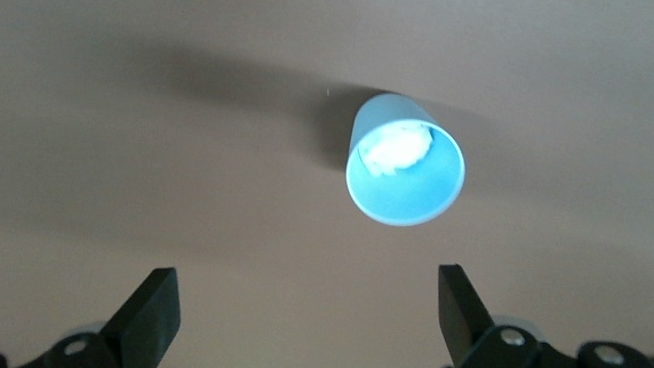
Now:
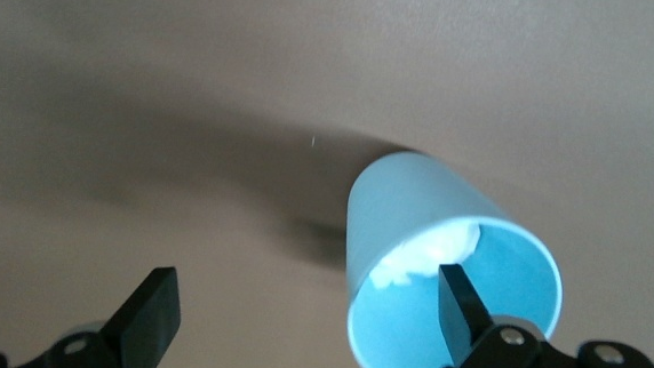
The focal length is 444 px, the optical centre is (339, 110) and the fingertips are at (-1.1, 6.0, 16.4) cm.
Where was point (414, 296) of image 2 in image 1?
[398, 182]
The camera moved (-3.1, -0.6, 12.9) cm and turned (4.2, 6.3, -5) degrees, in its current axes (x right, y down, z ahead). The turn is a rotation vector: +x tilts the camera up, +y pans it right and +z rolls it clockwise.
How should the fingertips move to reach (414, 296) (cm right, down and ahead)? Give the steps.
Same point in image 1: (398, 182)
Lens distortion: small
Without the rotation = (398, 182) rotated by (-4.2, -6.3, 5) degrees = (341, 218)
Disparity in y = 218 - 296 = -78 px
Pixels from centre = 218 - 110 = 108 px
Depth = (focal length × move down - pixels from centre × move ahead) / disparity = (444 × (-0.6) - 108 × 12.9) / (-78) = (-266.4 - 1393.2) / (-78) = -1659.6 / (-78) = 21.3 cm
Right of the camera = (x - centre x) × depth / focal length = (414 - 339) × 21.3 / 444 = 3.6 cm
Down from the camera = (y - centre y) × depth / focal length = (296 - 110) × 21.3 / 444 = 8.9 cm
From the fingertips = (right, down, depth) - fingertips = (3.6, 8.9, 21.3) - (-1.1, 6.0, 16.4) = (4.7, 2.9, 4.9) cm
Between the fingers? no
